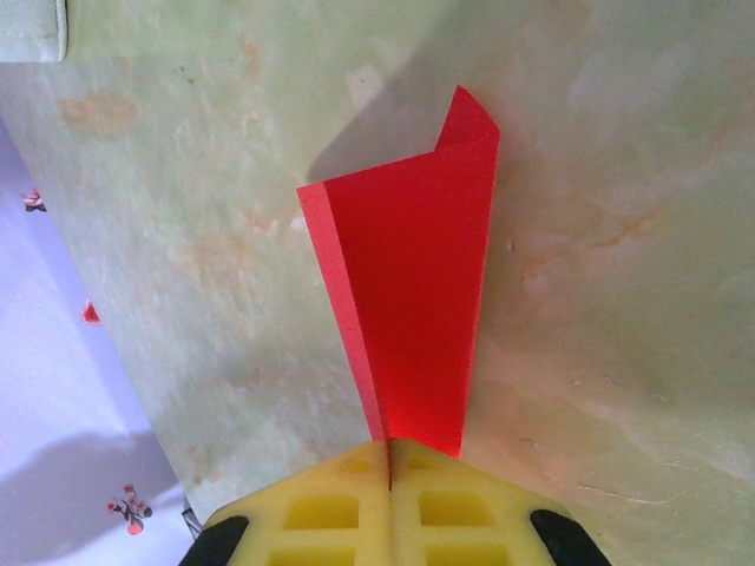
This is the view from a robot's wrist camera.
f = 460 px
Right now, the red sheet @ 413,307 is 3.6cm from the gripper tips.
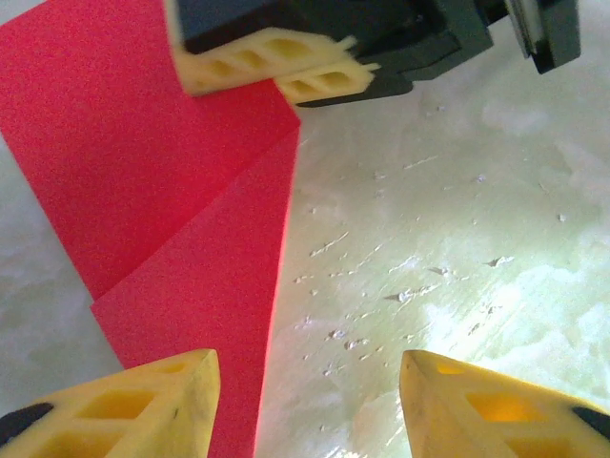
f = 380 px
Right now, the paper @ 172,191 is 7.6cm from the gripper tips.
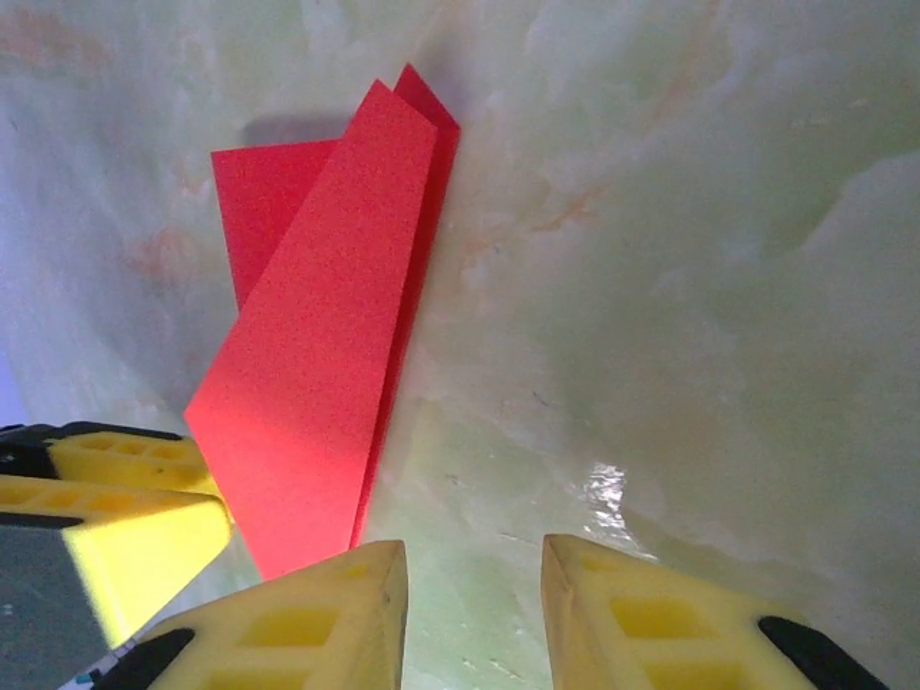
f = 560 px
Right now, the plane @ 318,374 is 6.1cm from the gripper tips.
